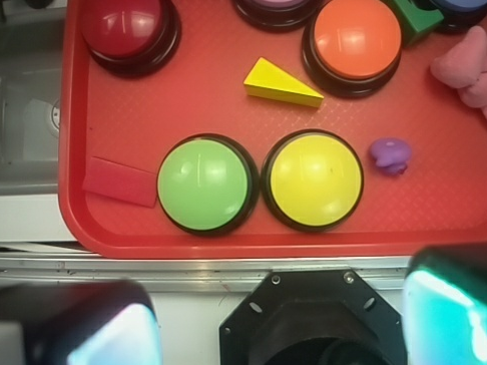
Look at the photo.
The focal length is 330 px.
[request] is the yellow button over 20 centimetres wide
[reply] No.
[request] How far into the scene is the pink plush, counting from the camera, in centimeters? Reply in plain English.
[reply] In camera coordinates, the pink plush has a depth of 25.9 centimetres.
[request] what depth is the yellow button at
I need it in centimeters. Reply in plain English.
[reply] The yellow button appears at a camera distance of 25.7 centimetres.
